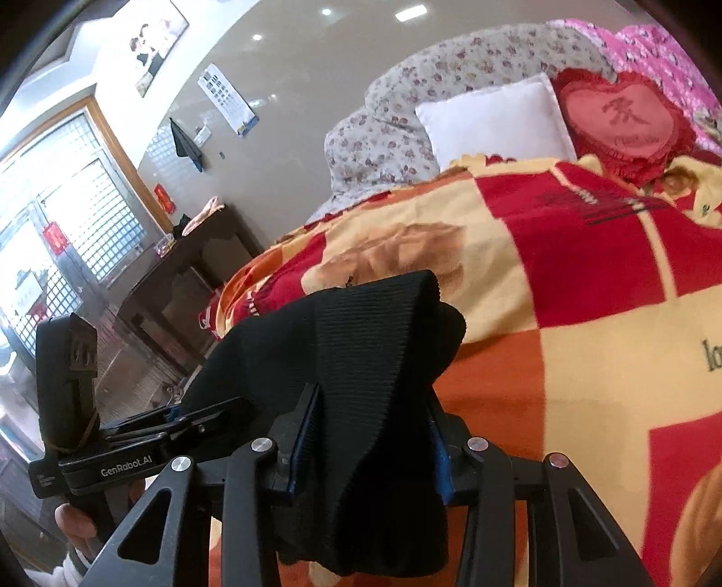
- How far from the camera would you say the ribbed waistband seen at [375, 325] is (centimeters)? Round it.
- ~11 centimeters
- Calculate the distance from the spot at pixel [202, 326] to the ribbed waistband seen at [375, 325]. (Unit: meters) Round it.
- ~1.76 meters
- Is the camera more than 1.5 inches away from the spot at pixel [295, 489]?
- Yes
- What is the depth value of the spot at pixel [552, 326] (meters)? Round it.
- ~0.19 meters
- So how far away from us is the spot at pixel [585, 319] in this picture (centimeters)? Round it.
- ~17 centimeters
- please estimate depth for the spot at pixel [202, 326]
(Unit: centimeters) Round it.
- ~155 centimeters
